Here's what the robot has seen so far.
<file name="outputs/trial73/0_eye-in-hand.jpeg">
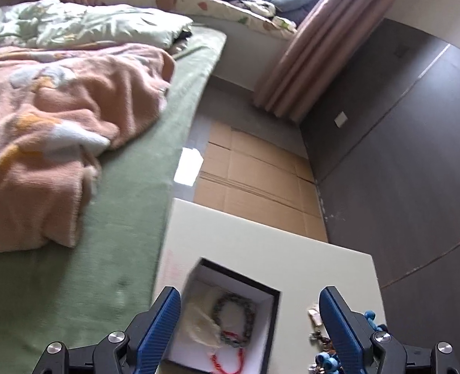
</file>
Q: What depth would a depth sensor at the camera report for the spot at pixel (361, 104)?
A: 116.1cm
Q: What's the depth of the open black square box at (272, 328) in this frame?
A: 21.9cm
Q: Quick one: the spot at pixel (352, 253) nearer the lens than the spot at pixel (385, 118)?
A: yes
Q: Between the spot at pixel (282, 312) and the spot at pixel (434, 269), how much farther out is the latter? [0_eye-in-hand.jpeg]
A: 22.0cm
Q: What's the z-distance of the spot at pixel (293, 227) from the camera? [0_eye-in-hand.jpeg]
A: 105.7cm
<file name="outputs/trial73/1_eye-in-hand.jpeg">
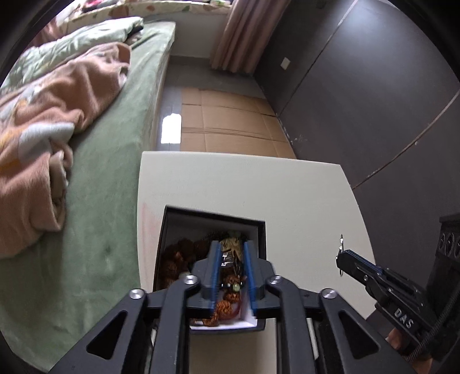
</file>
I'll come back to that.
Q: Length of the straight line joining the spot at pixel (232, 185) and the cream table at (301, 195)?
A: 13.0cm
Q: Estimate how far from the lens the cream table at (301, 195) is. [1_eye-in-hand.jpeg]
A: 29.9cm
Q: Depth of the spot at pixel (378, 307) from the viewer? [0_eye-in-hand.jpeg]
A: 36.0cm
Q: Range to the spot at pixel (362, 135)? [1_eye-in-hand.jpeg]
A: 58.5cm
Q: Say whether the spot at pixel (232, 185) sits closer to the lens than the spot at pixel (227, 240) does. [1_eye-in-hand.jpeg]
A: no
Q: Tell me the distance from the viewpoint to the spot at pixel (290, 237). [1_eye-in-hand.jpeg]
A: 25.6cm
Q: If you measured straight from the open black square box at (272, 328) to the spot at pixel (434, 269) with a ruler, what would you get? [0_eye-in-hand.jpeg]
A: 69.2cm
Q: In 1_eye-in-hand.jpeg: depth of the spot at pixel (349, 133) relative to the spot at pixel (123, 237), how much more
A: 46.7cm
